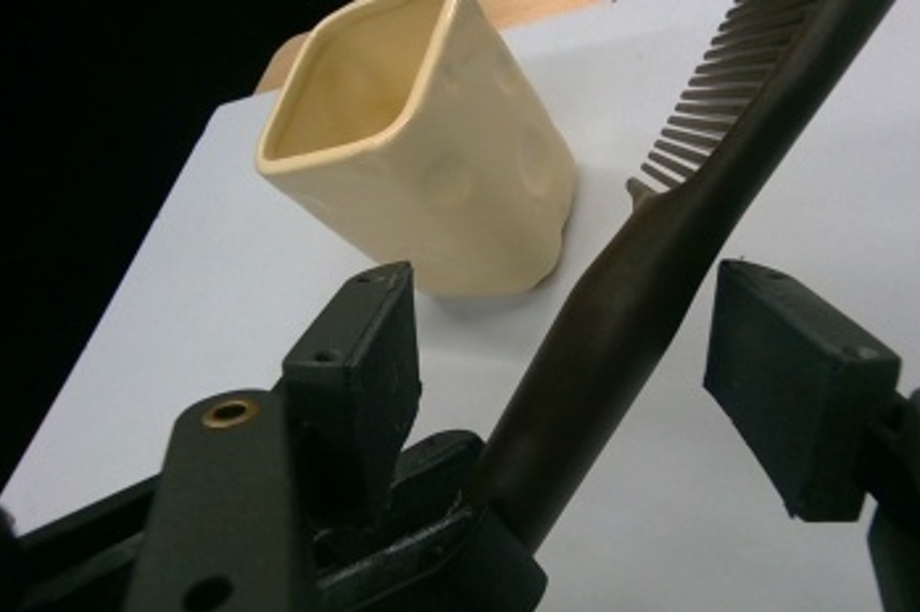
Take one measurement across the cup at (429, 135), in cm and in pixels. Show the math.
True size ~ 13.1 cm
Edge pixels: (306, 44), (561, 232)
Apparent size = sqrt((561 - 306)**2 + (232 - 44)**2) = 317 px
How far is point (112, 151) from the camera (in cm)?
87.3
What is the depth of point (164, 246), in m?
0.467
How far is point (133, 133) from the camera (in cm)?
90.3
